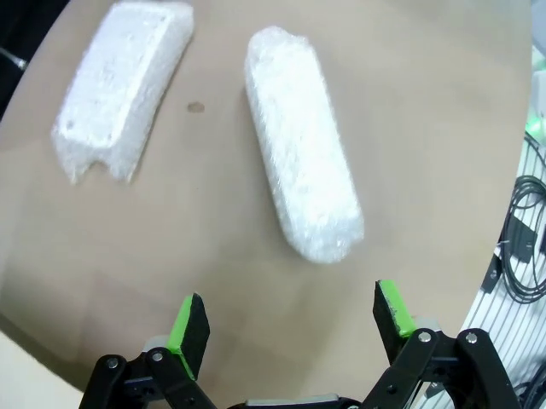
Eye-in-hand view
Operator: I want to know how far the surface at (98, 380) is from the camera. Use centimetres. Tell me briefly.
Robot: The surface at (98, 380) appears at a camera distance of 7.9 cm.
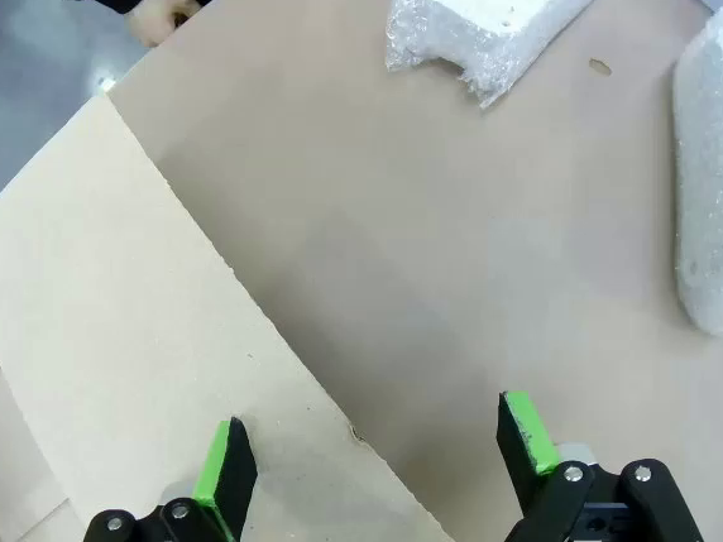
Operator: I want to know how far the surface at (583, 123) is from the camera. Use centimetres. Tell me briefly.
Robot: The surface at (583, 123) appears at a camera distance of 24.4 cm.
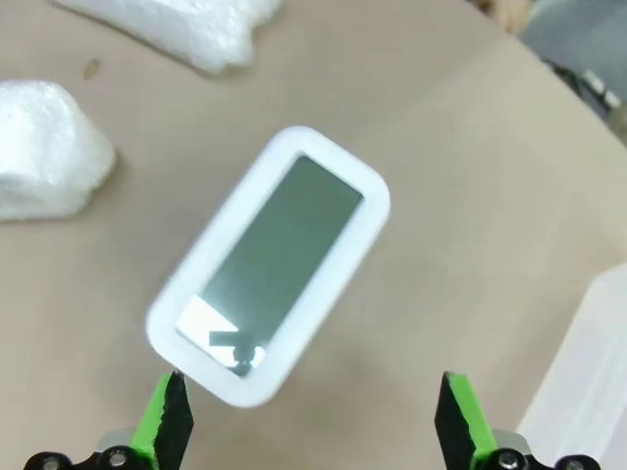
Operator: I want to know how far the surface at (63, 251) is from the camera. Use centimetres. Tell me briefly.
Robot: The surface at (63, 251) appears at a camera distance of 23.9 cm.
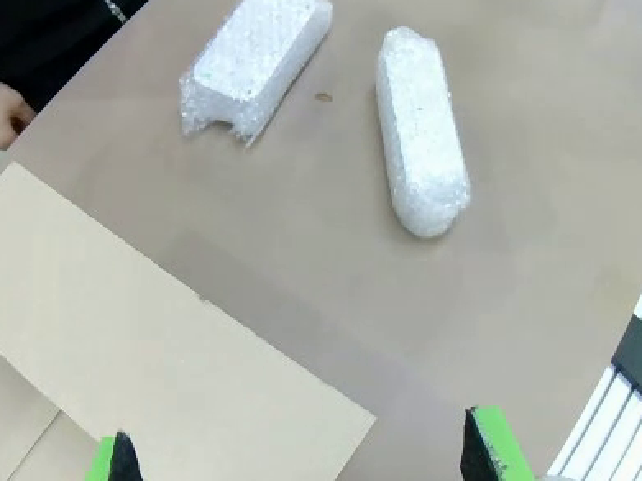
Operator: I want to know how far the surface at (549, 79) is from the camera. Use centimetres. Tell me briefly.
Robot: The surface at (549, 79) appears at a camera distance of 57.8 cm.
